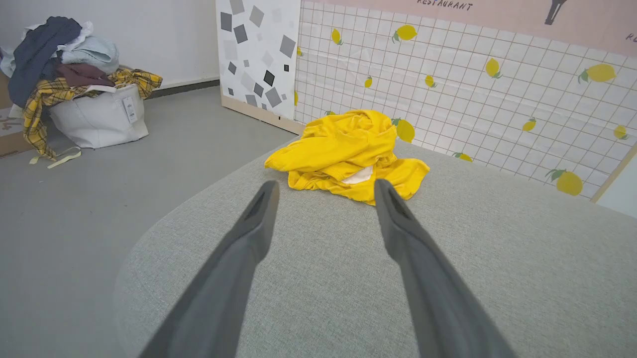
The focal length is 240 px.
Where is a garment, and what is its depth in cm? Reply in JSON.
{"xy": [346, 143], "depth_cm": 34.4}
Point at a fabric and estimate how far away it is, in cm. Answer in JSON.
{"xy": [538, 247], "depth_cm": 28.5}
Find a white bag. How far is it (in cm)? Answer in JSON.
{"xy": [100, 121], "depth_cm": 95.1}
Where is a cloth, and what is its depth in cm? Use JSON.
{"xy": [53, 92], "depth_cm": 79.9}
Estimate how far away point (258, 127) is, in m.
1.357
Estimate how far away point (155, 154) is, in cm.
103.8
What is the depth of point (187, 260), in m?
0.257
